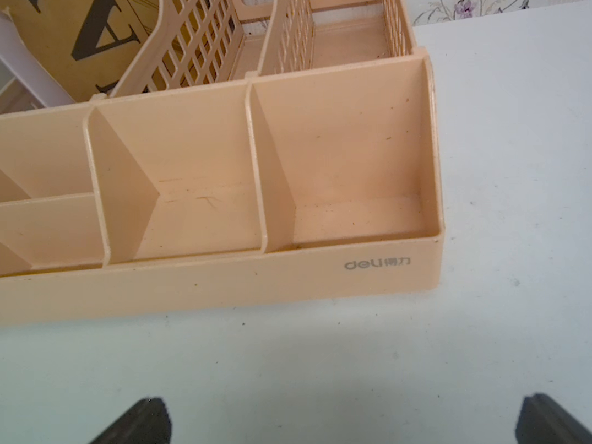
Forward gap along the approach axis between gripper tips and the peach slotted file organiser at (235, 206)? No need to be exact. -> 13 cm
Right or left: which way to slide the gripper toward the peach slotted file organiser? -> Left
